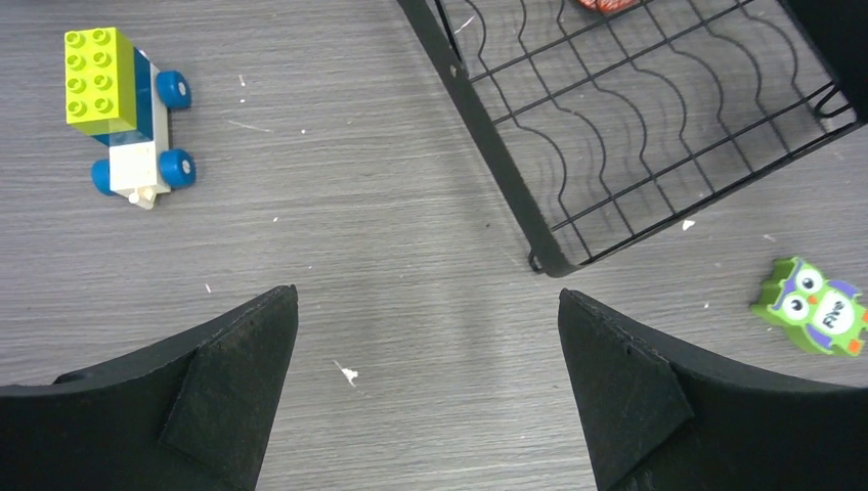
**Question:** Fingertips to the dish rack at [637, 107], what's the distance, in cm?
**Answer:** About 29.7cm.

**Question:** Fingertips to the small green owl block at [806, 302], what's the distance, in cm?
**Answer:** About 31.7cm.

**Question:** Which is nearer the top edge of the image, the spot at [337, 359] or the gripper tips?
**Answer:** The gripper tips.

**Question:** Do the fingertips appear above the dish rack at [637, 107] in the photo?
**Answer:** No.

